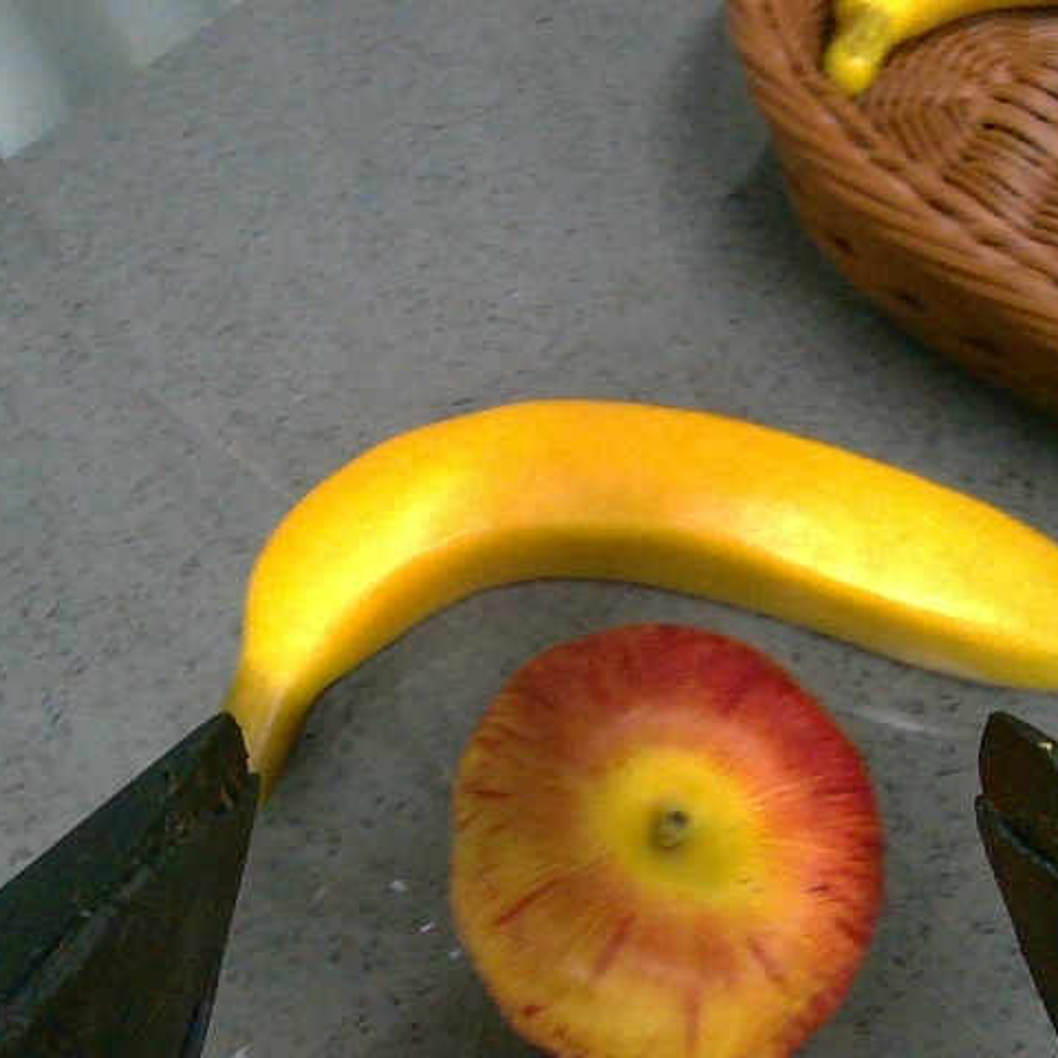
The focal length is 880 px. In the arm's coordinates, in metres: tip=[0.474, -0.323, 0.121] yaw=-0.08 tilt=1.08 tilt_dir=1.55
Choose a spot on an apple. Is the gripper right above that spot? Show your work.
Apple: at (666, 860)
Going straight down, the gripper lands at: (597, 796)
Error right in the image ≈ 0.010 m
Error up in the image ≈ -0.008 m
Image right, in the arm's axes = (cos(yaw), sin(yaw)) = (cos(-0.08), sin(-0.08)) = (0.997, -0.080)
Image up, in the arm's axes = (-sin(yaw), cos(yaw)) = (0.080, 0.997)
Move = error right × image right + error up × image up = 0.010 × (0.997, -0.080) + (-0.008) × (0.080, 0.997) = (0.009, -0.009) m
Goal = tip + move = (0.474, -0.323) + (0.009, -0.009) = (0.483, -0.332) m
Distance to move = √(0.009² + (-0.009)²) = 0.013 m
Lined up (within 0.02 m)? 0.013 < 0.02, so yes
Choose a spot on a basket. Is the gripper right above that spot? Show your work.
Basket: at (1015, 192)
Going straight down, the gripper lands at: (597, 796)
Error right in the image ≈ 0.121 m
Error up in the image ≈ 0.174 m
Image right, in the arm's axes = (cos(yaw), sin(yaw)) = (cos(-0.08), sin(-0.08)) = (0.997, -0.080)
Image up, in the arm's axes = (-sin(yaw), cos(yaw)) = (0.080, 0.997)
Move = error right × image right + error up × image up = 0.121 × (0.997, -0.080) + 0.174 × (0.080, 0.997) = (0.135, 0.164) m
Goal = tip + move = (0.474, -0.323) + (0.135, 0.164) = (0.609, -0.159) m
Distance to move = √(0.135² + 0.164²) = 0.212 m
Lined up (within 0.02 m)? 0.212 ≥ 0.02, so no
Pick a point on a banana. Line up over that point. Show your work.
Banana: at (735, 512)
Going straight down, the gripper lands at: (597, 796)
Error right in the image ≈ 0.030 m
Error up in the image ≈ 0.065 m
Image right, in the arm's axes = (cos(yaw), sin(yaw)) = (cos(-0.08), sin(-0.08)) = (0.997, -0.080)
Image up, in the arm's axes = (-sin(yaw), cos(yaw)) = (0.080, 0.997)
Move = error right × image right + error up × image up = 0.030 × (0.997, -0.080) + 0.065 × (0.080, 0.997) = (0.035, 0.062) m
Goal = tip + move = (0.474, -0.323) + (0.035, 0.062) = (0.509, -0.261) m
Distance to move = √(0.035² + 0.062²) = 0.071 m
Lined up before moving (within 0.02 m)? 0.071 ≥ 0.02, so no
